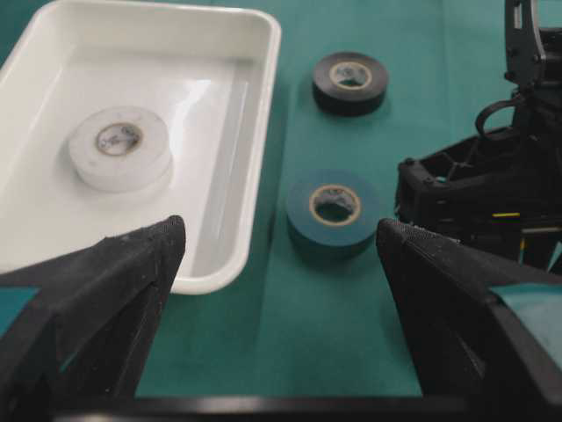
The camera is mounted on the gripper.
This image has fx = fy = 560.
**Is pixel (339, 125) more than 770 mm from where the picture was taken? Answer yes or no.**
No

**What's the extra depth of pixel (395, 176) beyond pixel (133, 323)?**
312 mm

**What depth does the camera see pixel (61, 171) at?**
445 mm

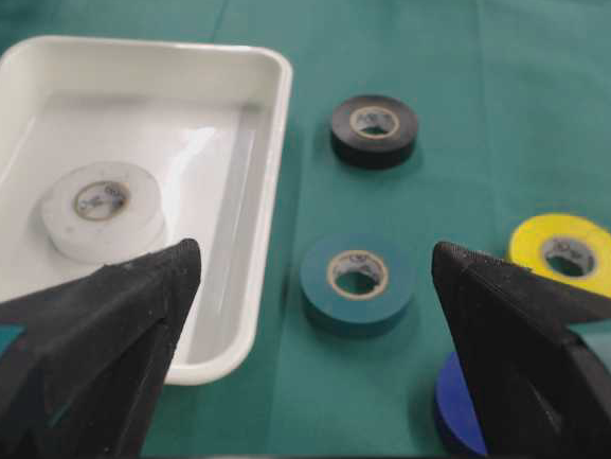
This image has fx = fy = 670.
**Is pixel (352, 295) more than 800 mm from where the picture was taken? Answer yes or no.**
No

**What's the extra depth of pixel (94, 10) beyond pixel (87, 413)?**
508 mm

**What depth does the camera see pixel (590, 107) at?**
557 mm

